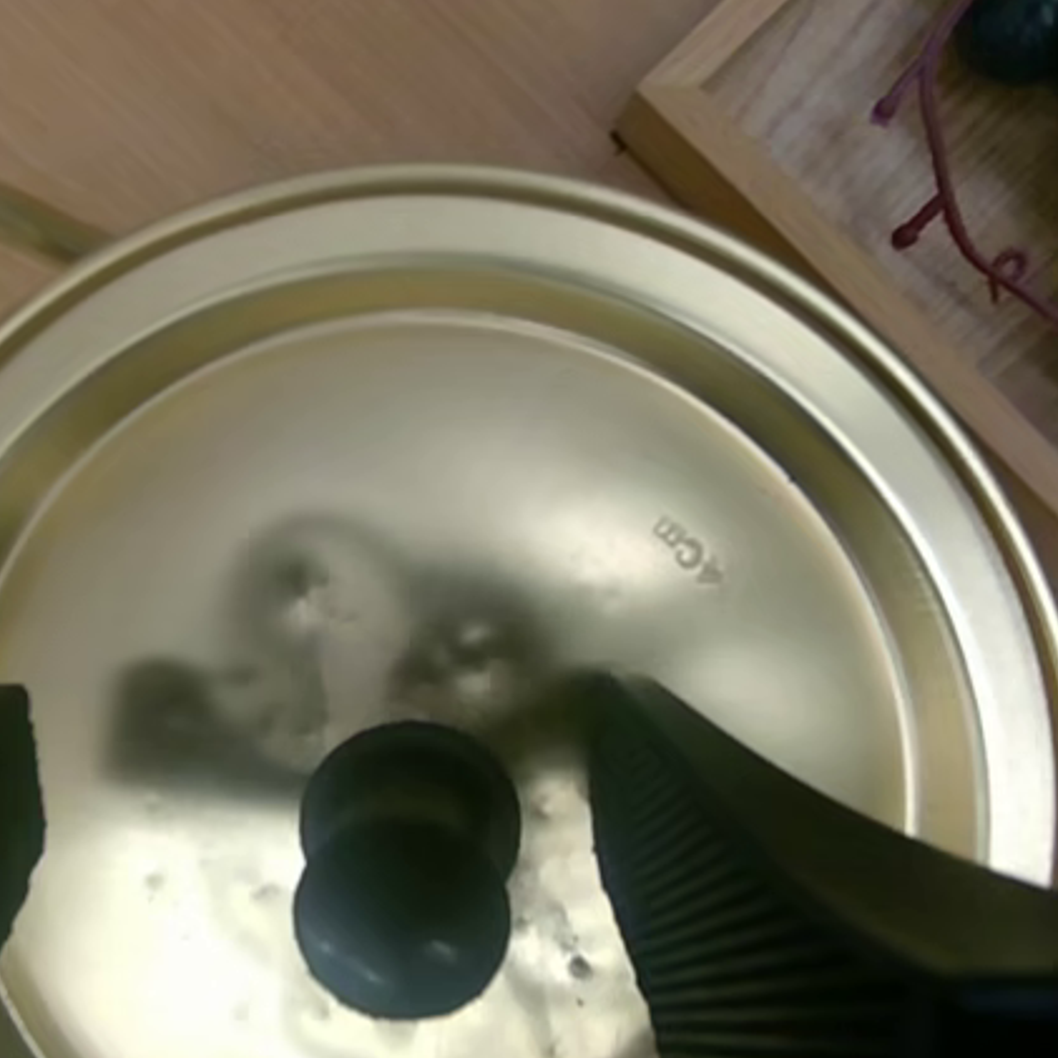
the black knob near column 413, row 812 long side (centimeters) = 3.5
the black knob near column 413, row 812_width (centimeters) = 2.2
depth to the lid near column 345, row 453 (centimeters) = 13.1
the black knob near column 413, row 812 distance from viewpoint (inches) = 4.3
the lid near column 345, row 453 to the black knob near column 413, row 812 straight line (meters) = 0.047
